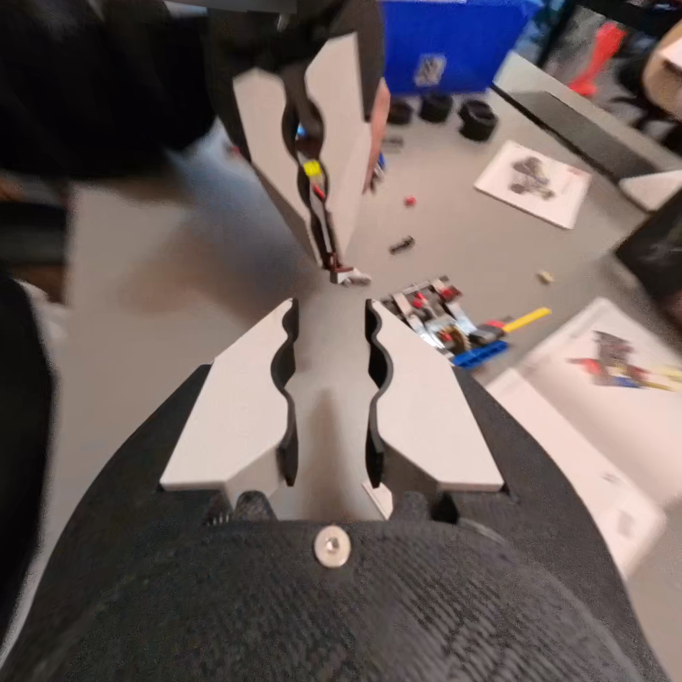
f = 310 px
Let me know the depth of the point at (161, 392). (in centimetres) Approx. 18.3 centimetres
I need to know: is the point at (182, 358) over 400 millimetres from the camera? No
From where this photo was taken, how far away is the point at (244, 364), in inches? Approx. 3.6 inches
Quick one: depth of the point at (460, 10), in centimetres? Approx. 37.1 centimetres
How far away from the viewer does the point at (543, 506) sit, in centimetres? Approx. 6.1 centimetres
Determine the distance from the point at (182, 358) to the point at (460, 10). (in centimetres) Approx. 51.5 centimetres
